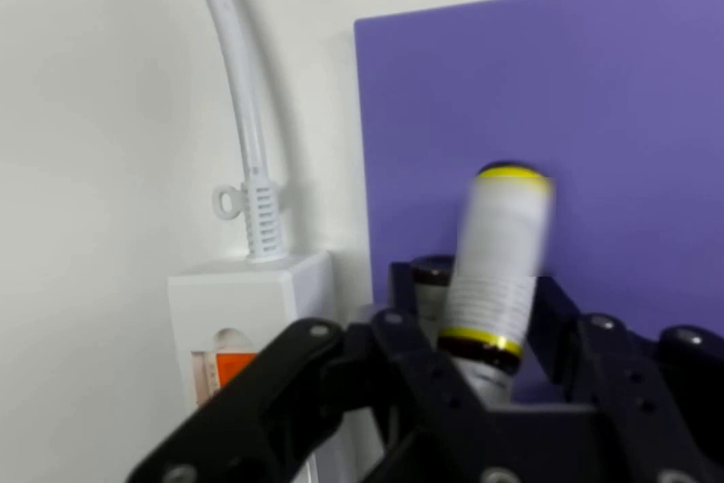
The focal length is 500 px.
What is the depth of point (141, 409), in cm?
23.2
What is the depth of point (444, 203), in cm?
18.0
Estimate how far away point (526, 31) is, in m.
0.165
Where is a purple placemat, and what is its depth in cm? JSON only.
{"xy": [621, 129], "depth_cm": 16.2}
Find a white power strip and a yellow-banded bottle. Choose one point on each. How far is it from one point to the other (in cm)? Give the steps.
White power strip: pixel (247, 300), depth ≈ 16.3 cm
Yellow-banded bottle: pixel (501, 231), depth ≈ 15.3 cm
Offset in the image plane ≈ 8.4 cm
Depth offset = 16.3 − 15.3 = 1.0 cm
Straight-line distance = √(offset in the image plane² + depth offset²) = √(8.4² + 1.0²) = 8.5 cm
